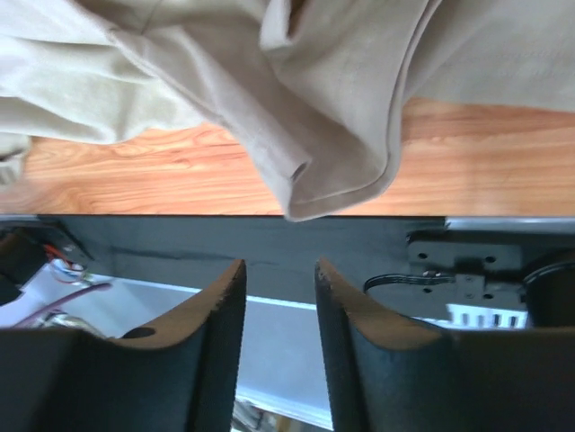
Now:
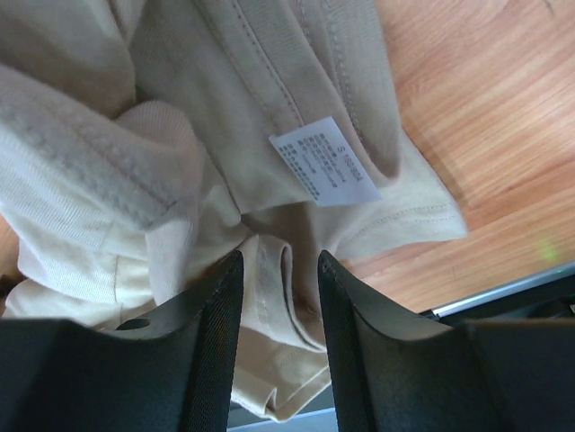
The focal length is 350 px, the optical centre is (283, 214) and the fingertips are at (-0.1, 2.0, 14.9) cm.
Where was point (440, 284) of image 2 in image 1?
[482, 187]
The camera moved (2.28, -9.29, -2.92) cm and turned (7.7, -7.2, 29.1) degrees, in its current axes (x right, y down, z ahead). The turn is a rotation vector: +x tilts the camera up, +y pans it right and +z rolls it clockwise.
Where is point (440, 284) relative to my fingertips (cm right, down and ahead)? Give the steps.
Same point in image 1: (482, 187)
Lens distortion: small
Corrected for the turn = (482, 187) rotated by (-7.7, 7.2, -29.1) degrees = (508, 122)
Shift in y = 122 − 284 = -162 px
Pixels from centre = 122 − 214 = -92 px
Depth = (focal length × move down − pixels from centre × move ahead) / shift = (350 × (-9.29) − (-92) × (-2.92)) / (-162) = (-3251.5 − 268.64) / (-162) = -3520.14 / (-162) = 21.7 cm
Right of the camera ≈ 9.9 cm
Down from the camera ≈ 4.4 cm
From the fingertips = (right, down, depth) − fingertips = (9.9, 4.4, 21.7) − (-0.1, 2.0, 14.9) = (10.0, 2.4, 6.8) cm
Between the fingers? no
